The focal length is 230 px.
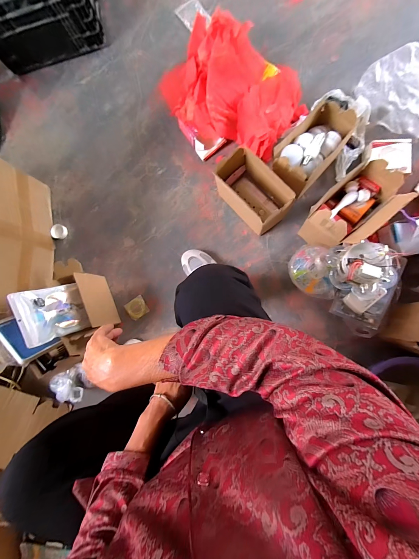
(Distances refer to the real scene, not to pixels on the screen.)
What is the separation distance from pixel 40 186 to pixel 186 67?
68.5 cm

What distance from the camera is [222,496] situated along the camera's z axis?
200 mm

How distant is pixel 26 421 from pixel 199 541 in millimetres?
853

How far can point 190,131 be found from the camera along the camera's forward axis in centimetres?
77.5

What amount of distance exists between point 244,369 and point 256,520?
0.365ft

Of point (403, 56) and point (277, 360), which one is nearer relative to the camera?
point (277, 360)

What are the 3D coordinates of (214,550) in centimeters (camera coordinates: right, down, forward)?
(0.4, 18.9, 16.3)

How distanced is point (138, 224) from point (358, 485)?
2.697ft

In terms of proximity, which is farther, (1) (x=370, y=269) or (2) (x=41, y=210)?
(2) (x=41, y=210)

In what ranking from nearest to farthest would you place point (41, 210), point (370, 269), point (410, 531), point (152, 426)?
point (410, 531) → point (152, 426) → point (370, 269) → point (41, 210)

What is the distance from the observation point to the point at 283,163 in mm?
611

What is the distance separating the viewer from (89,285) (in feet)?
2.308

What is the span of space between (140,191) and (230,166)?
349mm

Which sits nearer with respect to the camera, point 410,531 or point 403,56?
point 410,531

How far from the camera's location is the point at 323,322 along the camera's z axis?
712 mm

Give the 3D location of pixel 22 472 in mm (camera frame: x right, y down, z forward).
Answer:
(-299, 309, 375)

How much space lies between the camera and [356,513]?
126mm

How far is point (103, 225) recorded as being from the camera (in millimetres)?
831

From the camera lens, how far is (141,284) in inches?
31.47

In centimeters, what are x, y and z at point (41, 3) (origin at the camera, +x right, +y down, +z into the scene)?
(-58.2, -95.1, 80.6)

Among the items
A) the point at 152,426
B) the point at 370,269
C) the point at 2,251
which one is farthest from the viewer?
the point at 2,251

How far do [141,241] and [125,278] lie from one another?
0.140m

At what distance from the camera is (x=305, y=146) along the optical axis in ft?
2.016
